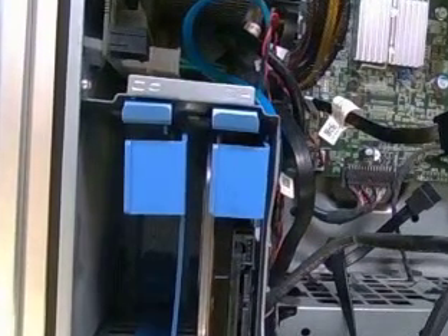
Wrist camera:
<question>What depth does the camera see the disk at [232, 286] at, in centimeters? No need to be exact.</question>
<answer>21 centimeters</answer>
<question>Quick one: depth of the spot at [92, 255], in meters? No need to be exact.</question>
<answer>0.25 meters</answer>
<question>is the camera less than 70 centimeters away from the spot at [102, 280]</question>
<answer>yes</answer>
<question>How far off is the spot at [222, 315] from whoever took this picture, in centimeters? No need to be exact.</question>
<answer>21 centimeters</answer>
